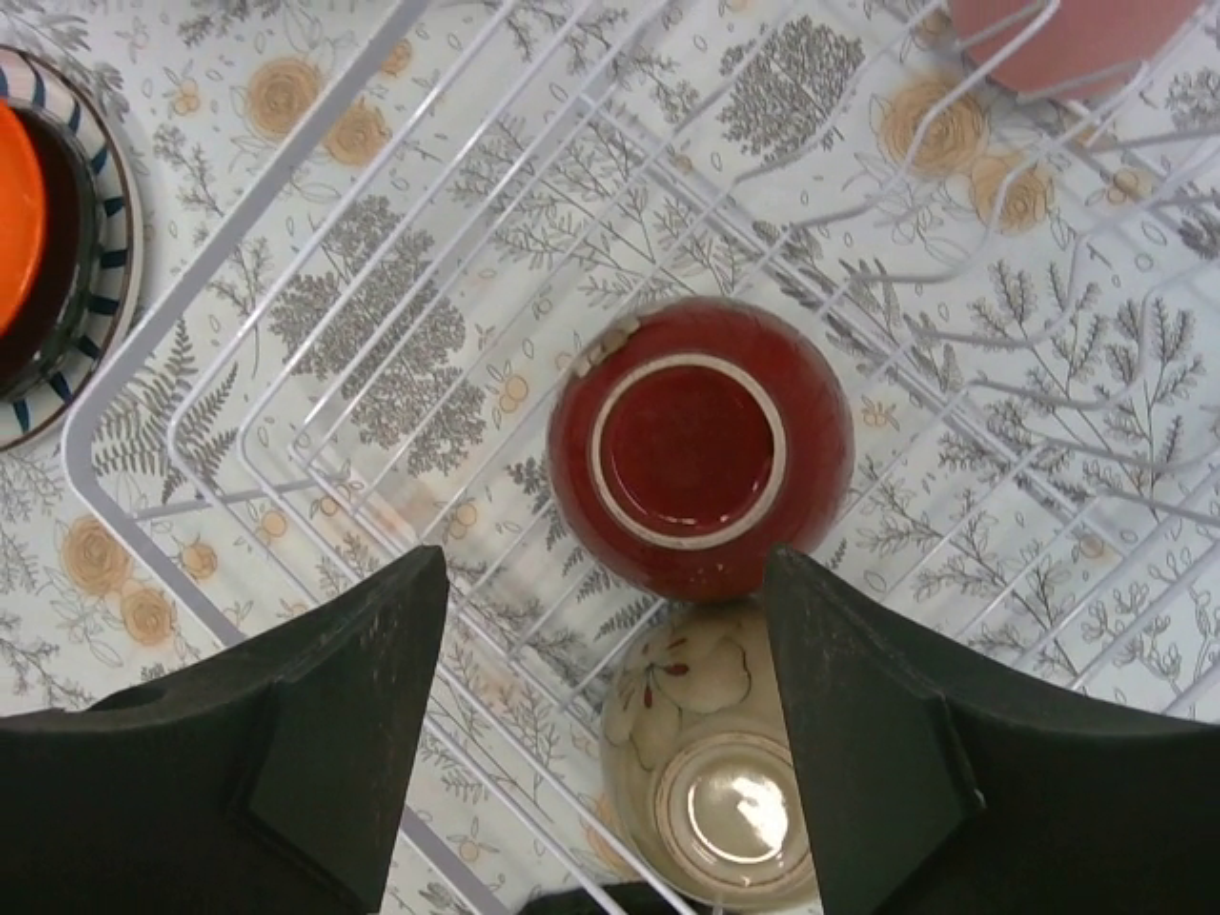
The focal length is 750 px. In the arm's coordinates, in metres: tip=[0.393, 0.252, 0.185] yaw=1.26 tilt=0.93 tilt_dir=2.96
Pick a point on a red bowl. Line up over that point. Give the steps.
Red bowl: pixel (700, 448)
Spot straight below the gripper: (651, 539)
Gap right in the picture: about 0.014 m
Gap up in the picture: about 0.028 m
Picture right, in the arm's axes = (cos(yaw), sin(yaw)) = (cos(1.26), sin(1.26)) = (0.306, 0.952)
Picture up, in the arm's axes = (-sin(yaw), cos(yaw)) = (-0.952, 0.306)
Move = gap right * picture right + gap up * picture up = 0.014 * (0.306, 0.952) + 0.028 * (-0.952, 0.306) = (-0.022, 0.022) m
Target = tip + move = (0.393, 0.252) + (-0.022, 0.022) = (0.371, 0.274) m
Length of the move = sqrt((-0.022)^2 + 0.022^2) = 0.031 m
Lined up to begin with (within 0.02 m)? 0.031 >= 0.02, so no
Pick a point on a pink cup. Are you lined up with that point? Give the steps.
Pink cup: pixel (1091, 37)
Spot straight below the gripper: (651, 539)
Gap right in the picture: about 0.139 m
Gap up in the picture: about 0.162 m
Picture right, in the arm's axes = (cos(yaw), sin(yaw)) = (cos(1.26), sin(1.26)) = (0.306, 0.952)
Picture up, in the arm's axes = (-sin(yaw), cos(yaw)) = (-0.952, 0.306)
Move = gap right * picture right + gap up * picture up = 0.139 * (0.306, 0.952) + 0.162 * (-0.952, 0.306) = (-0.112, 0.182) m
Target = tip + move = (0.393, 0.252) + (-0.112, 0.182) = (0.281, 0.434) m
Length of the move = sqrt((-0.112)^2 + 0.182^2) = 0.214 m
Lined up (within 0.02 m)? 0.214 >= 0.02, so no
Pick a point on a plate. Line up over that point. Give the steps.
Plate: pixel (31, 84)
Spot straight below the gripper: (651, 539)
Gap right in the picture: about -0.311 m
Gap up in the picture: about 0.210 m
Picture right, in the arm's axes = (cos(yaw), sin(yaw)) = (cos(1.26), sin(1.26)) = (0.306, 0.952)
Picture up, in the arm's axes = (-sin(yaw), cos(yaw)) = (-0.952, 0.306)
Move = gap right * picture right + gap up * picture up = -0.311 * (0.306, 0.952) + 0.210 * (-0.952, 0.306) = (-0.295, -0.232) m
Target = tip + move = (0.393, 0.252) + (-0.295, -0.232) = (0.098, 0.020) m
Length of the move = sqrt((-0.295)^2 + (-0.232)^2) = 0.375 m
Lined up to begin with (within 0.02 m)? 0.375 >= 0.02, so no
